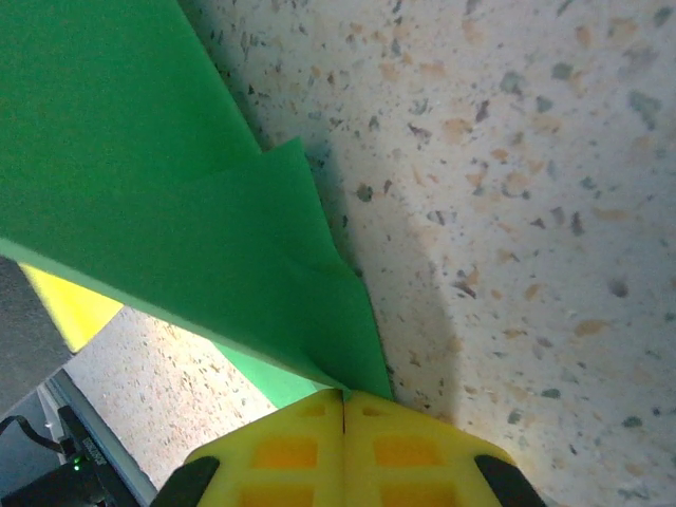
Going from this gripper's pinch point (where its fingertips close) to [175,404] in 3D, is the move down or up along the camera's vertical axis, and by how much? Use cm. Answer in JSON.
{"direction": "down", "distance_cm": 3.0}

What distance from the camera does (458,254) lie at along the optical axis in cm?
6.5

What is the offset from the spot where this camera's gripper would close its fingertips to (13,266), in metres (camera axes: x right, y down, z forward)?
(-0.086, -0.032, 0.013)

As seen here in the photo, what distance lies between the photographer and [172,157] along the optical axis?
7.5 cm

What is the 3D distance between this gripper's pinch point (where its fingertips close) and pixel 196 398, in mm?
92

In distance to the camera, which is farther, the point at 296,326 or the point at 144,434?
the point at 144,434

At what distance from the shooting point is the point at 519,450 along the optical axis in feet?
0.219

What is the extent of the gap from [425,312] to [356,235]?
19 millimetres

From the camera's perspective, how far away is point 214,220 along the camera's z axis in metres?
0.074

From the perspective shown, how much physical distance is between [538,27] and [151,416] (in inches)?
9.12

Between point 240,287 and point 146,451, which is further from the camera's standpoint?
point 146,451

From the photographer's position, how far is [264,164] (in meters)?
0.081

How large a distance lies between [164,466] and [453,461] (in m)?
0.212

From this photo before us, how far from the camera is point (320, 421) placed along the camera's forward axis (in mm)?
75

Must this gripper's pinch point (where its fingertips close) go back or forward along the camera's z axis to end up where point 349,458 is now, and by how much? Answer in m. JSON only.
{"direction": "back", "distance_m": 0.030}

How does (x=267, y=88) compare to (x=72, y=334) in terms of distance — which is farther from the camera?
(x=72, y=334)

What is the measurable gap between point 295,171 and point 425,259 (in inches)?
1.23

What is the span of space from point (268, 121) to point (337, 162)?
2.1 centimetres

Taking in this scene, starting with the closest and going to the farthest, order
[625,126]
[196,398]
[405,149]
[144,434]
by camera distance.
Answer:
1. [625,126]
2. [405,149]
3. [196,398]
4. [144,434]

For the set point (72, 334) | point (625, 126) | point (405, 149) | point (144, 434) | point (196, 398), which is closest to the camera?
point (625, 126)

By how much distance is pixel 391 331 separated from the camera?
80 millimetres

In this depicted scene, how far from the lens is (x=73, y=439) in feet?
1.235

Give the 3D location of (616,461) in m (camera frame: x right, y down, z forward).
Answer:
(0.038, 0.028, 0.056)

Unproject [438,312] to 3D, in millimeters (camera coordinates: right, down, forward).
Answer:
(17, 9, 71)

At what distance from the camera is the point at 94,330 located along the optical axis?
12.1cm

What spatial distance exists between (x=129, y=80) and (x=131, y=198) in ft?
0.074

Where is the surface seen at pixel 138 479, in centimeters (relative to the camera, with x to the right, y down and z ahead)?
(-13.8, 15.2, 28.1)
